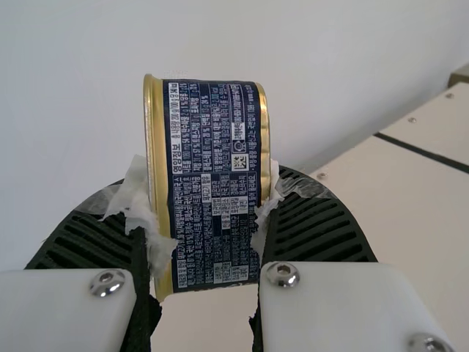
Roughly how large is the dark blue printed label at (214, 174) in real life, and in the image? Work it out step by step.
True size ≈ 7.8 cm
Endpoints: (210, 81), (219, 285)
Size in pixels = √((219 − 210)² + (285 − 81)²) = 204 px
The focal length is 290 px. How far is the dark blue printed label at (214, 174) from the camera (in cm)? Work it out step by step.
Depth = focal length × true size / size in pixels = 290 × 7.8 / 204 = 11.1 cm
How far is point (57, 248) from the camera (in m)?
0.08
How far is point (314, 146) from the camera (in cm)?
52.4
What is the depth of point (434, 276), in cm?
31.1
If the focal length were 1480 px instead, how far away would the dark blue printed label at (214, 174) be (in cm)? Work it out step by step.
Depth = focal length × true size / size in pixels = 1480 × 7.8 / 204 = 56.6 cm
